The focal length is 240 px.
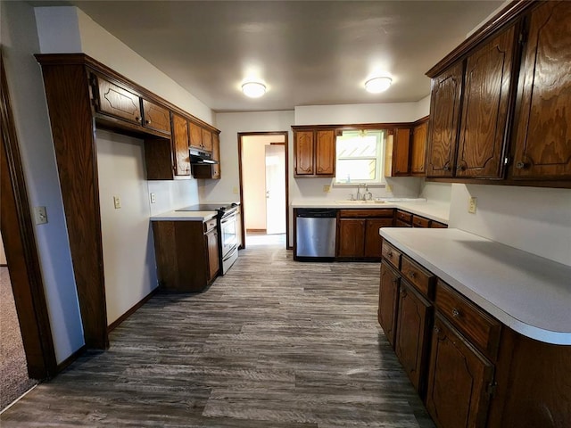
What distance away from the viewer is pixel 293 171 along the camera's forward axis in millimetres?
4383

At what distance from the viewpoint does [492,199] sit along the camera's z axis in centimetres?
173

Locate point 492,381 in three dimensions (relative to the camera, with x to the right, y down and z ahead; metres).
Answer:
(0.76, 0.62, 0.89)

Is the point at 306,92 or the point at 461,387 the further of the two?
the point at 306,92

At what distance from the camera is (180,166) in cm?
294

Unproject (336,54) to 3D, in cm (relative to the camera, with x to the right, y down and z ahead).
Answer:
(50, -155, 235)

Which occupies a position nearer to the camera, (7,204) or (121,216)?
(7,204)

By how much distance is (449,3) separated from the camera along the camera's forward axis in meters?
1.67

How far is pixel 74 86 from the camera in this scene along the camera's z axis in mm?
1647

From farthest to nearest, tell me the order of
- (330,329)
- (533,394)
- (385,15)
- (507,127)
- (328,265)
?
(328,265) → (330,329) → (385,15) → (507,127) → (533,394)

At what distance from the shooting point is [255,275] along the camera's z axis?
345cm

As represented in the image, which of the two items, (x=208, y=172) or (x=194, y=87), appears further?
(x=208, y=172)

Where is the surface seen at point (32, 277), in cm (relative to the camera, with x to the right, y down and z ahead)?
(-167, 42, 160)

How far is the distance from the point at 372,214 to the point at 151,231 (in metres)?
3.08

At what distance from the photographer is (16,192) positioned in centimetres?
149

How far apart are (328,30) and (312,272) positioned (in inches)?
111

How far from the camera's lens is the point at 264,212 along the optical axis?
6.09 meters

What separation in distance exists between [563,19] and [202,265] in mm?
3197

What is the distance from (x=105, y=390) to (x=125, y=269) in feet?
3.52

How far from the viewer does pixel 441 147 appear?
72.3 inches

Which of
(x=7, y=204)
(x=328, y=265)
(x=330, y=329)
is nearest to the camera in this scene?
(x=7, y=204)

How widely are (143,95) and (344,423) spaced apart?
9.68ft

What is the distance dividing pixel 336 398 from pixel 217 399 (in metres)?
0.76
